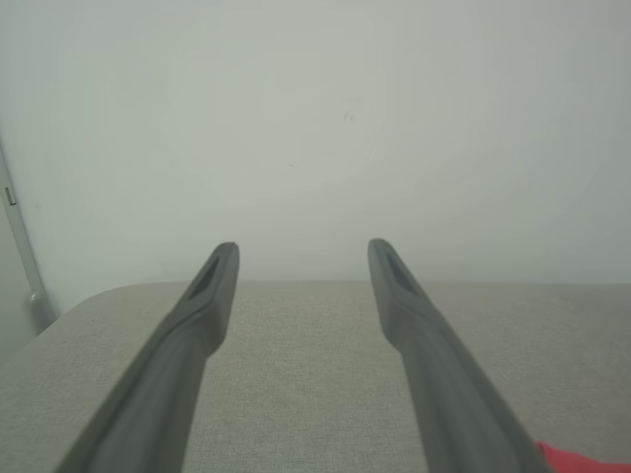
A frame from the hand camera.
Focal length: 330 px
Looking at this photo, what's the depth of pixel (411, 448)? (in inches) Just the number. 10.2
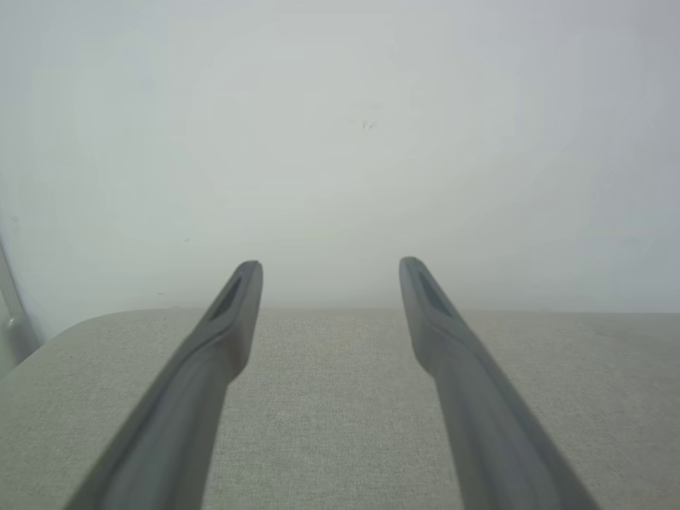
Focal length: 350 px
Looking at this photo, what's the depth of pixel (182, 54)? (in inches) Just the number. 20.5
